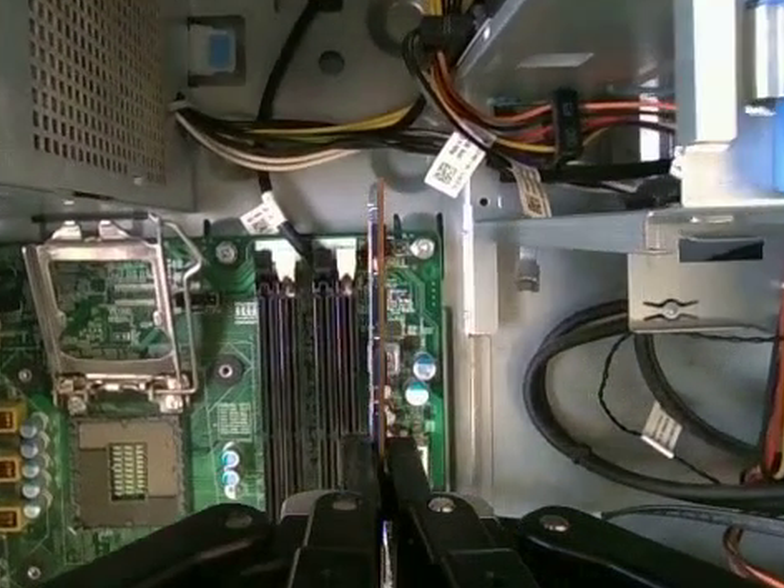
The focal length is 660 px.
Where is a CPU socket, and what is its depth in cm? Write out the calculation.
Location: (127, 470)
Endpoints: (77, 473), (181, 473)
Size in the image = 181 − 77 = 104 px
Actual size ≈ 3.9 cm
Distance from the camera = focal length × actual size ÷ size in the image = 660 × 3.9 ÷ 104 = 24.8 cm
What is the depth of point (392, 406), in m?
0.24
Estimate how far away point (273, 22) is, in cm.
24.8
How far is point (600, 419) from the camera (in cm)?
25.7
